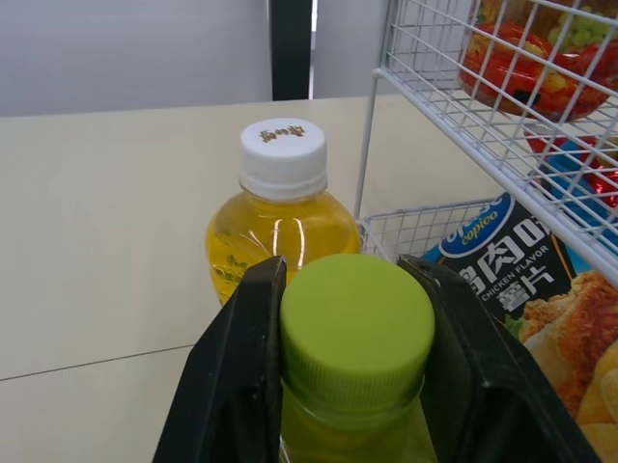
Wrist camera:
Could you work out the distance between the white cap at pixel (284, 162) and the surface at (291, 441)?
1. 8 cm 2. 5 cm
-> 1. 8 cm
So how far away from us is the lime-capped bottle at pixel (356, 323) in this picture?
1. 7 cm 2. 4 cm
-> 1. 7 cm
What is the distance between the camera and the white cap at pixel (284, 162)?
1. 7 cm 2. 4 cm 3. 19 cm 4. 12 cm
-> 4. 12 cm
Seen from the camera, which is farther off, the surface at (244, 197) or the surface at (291, 441)?
1. the surface at (291, 441) 2. the surface at (244, 197)
-> 2. the surface at (244, 197)
What's the camera's distance to the surface at (534, 354)?
1. 11 cm 2. 16 cm 3. 7 cm
-> 2. 16 cm
Depth check: is the surface at (347, 237) in front of the surface at (282, 324) from the camera's point of view?
1. Yes 2. No
-> 2. No
Please tell me the depth of the surface at (156, 334) as seen from the camera.
1. 24 cm 2. 47 cm
-> 1. 24 cm
Could you work out the distance between the lime-capped bottle at pixel (356, 323) and the surface at (534, 354)?
1. 13 cm 2. 29 cm 3. 135 cm 4. 62 cm
-> 1. 13 cm
